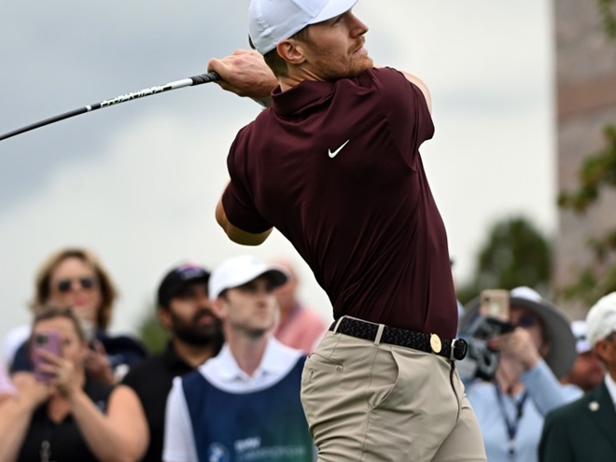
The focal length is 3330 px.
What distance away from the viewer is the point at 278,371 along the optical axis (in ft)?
51.3

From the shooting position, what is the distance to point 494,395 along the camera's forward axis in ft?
51.2

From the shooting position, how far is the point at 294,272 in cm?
1980

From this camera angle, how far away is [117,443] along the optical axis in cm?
1571

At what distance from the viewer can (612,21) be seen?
28.8m

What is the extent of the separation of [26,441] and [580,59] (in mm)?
33042

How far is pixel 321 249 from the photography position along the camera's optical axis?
973cm

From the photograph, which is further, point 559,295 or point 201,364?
point 559,295

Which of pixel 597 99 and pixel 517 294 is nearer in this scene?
pixel 517 294

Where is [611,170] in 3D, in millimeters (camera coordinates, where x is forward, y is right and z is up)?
(28817, 2626, 524)

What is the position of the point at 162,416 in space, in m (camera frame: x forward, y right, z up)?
(16.51, -0.72, -0.92)

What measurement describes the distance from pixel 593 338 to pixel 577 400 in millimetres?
483

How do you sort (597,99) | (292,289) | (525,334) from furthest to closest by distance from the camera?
1. (597,99)
2. (292,289)
3. (525,334)

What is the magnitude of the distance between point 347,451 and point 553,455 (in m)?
4.23

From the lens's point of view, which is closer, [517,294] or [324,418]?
[324,418]

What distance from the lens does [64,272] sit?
18.5 m

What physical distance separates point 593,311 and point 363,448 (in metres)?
5.08

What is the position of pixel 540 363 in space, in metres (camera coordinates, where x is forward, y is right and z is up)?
(15.18, 1.06, -0.60)

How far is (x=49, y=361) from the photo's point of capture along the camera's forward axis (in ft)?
51.6

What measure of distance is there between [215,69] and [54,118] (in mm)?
527

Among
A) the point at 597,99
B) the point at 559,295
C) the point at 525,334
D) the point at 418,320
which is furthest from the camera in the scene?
the point at 597,99

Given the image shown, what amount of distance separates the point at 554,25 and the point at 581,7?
0.85 metres

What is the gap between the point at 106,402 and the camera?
1618 cm
